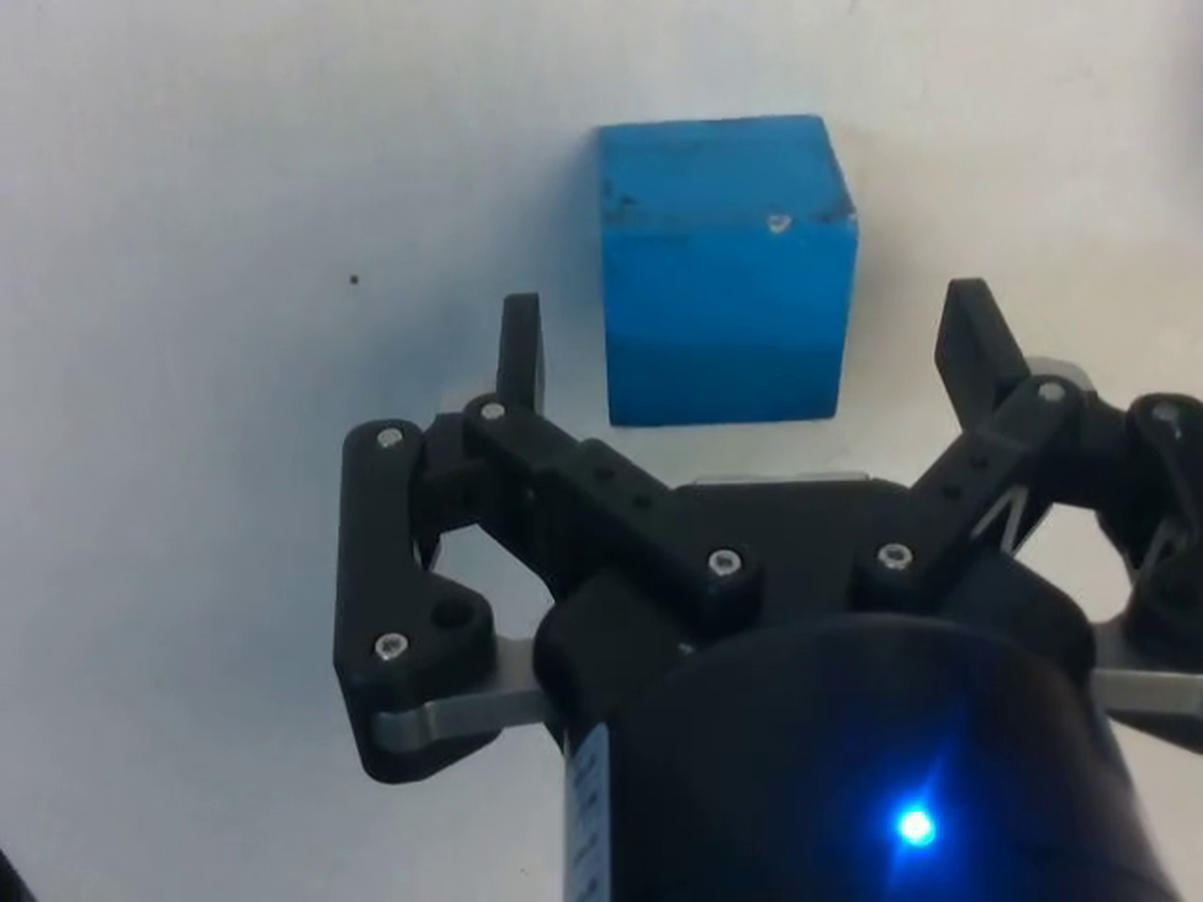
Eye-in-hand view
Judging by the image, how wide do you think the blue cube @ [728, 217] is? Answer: 4.9 centimetres
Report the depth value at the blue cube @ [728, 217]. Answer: 22.2 centimetres
